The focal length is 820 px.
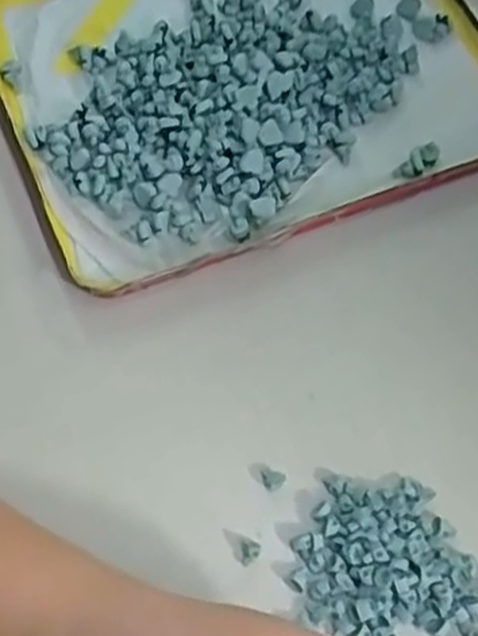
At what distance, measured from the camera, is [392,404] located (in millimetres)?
369

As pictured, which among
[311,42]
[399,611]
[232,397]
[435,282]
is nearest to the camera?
[399,611]

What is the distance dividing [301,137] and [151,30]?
104 millimetres

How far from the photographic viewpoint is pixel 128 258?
382mm

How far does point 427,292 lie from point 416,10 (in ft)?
0.56

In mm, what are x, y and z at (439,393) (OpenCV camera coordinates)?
(92, 35, 377)

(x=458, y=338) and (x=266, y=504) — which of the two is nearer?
(x=266, y=504)

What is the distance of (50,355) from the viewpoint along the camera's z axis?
1.189ft

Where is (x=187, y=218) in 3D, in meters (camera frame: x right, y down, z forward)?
(-0.025, -0.047, 0.387)

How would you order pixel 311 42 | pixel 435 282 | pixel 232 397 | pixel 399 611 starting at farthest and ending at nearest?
pixel 311 42, pixel 435 282, pixel 232 397, pixel 399 611

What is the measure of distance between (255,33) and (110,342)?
191 millimetres

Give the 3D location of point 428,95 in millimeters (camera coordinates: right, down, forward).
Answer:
(97, -114, 431)

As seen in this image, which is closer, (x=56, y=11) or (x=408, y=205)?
(x=408, y=205)

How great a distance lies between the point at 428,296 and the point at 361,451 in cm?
8.6

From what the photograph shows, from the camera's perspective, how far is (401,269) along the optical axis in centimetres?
39.3

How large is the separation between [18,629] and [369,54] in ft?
1.08

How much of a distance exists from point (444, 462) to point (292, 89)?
0.20 metres

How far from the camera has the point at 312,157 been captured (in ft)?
1.33

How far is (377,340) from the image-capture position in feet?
1.25

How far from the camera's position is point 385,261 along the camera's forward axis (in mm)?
392

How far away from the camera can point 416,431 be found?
1.200 feet

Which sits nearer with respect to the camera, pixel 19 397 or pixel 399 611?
pixel 399 611

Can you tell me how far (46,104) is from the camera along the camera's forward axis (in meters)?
0.42
